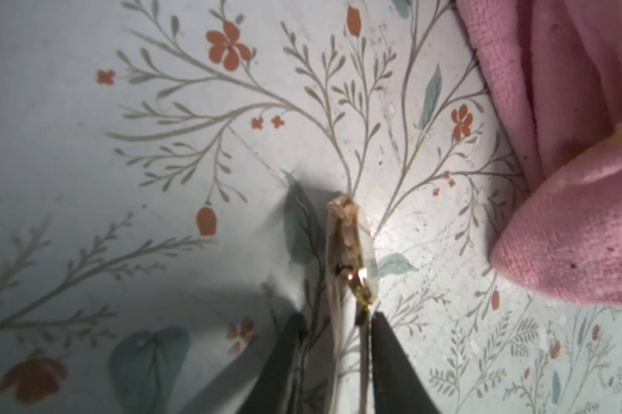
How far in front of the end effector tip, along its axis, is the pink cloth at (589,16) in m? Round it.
0.07 m
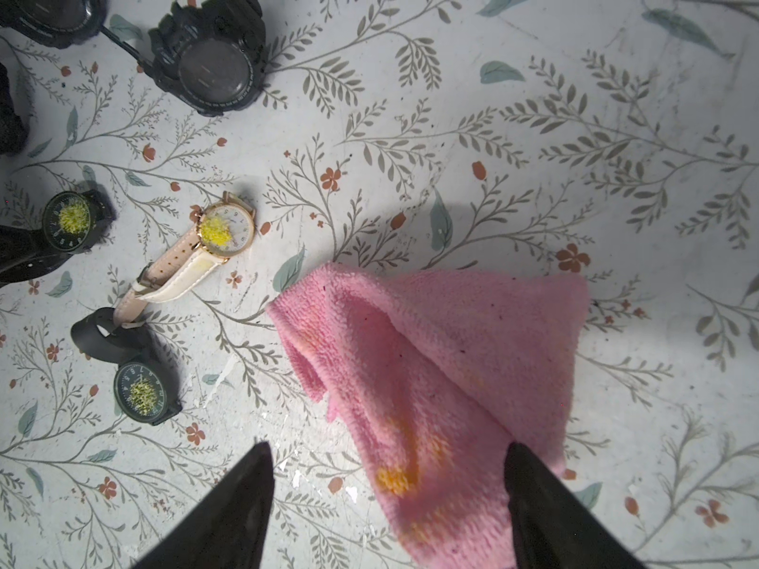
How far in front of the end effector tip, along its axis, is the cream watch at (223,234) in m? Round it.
0.11 m
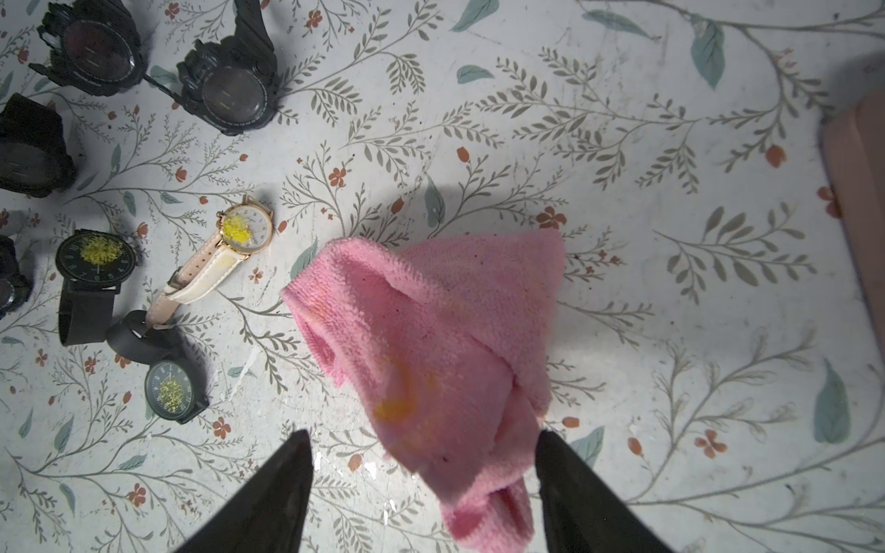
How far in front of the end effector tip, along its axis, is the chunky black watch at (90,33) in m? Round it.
0.22 m
